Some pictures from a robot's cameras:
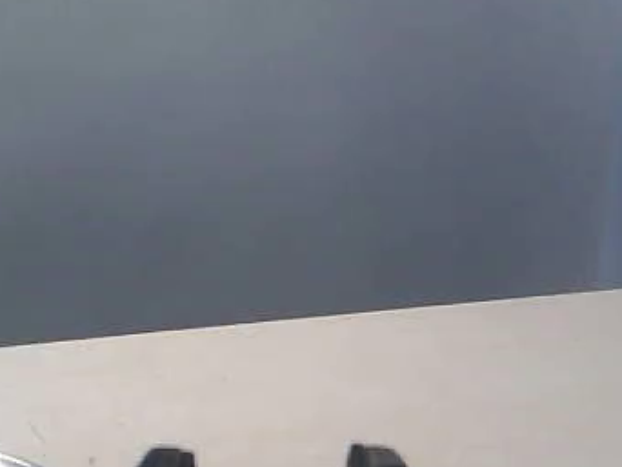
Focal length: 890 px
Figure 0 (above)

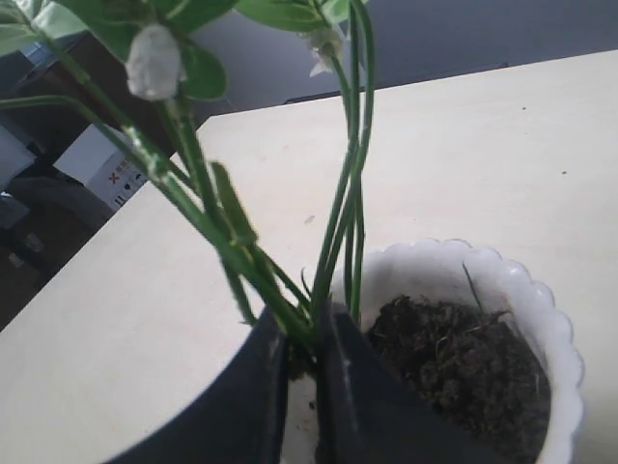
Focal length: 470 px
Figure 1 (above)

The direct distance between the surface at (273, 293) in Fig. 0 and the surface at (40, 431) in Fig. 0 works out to forty-eight centimetres.
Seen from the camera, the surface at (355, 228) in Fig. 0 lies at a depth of one hundred centimetres.
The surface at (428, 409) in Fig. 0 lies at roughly fifty-seven centimetres from the camera.
